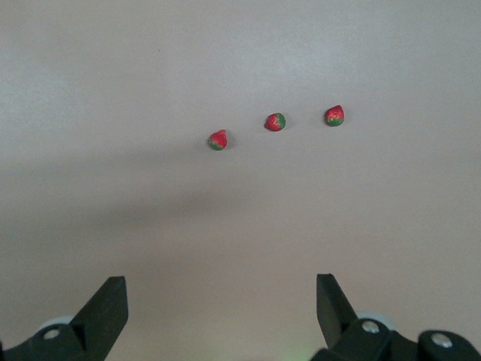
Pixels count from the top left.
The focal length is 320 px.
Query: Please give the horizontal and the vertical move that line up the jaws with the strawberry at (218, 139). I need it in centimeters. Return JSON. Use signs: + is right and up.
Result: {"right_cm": -2.9, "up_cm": 5.2}
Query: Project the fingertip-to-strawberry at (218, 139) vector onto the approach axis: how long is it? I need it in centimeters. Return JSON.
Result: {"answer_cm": 41.0}
